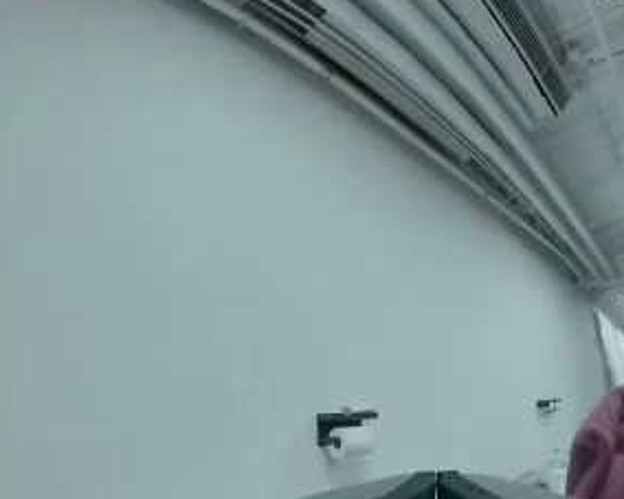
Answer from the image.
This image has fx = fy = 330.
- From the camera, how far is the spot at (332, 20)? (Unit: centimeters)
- It's about 136.9 cm away.
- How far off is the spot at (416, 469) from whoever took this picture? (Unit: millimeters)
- Roughly 1013 mm.
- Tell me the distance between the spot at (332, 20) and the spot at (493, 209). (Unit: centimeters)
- Somewhere around 172.8 cm.
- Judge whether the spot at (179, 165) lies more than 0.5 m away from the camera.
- Yes
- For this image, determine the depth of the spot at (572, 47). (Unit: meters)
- Roughly 1.397 m.
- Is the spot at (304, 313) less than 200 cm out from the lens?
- Yes
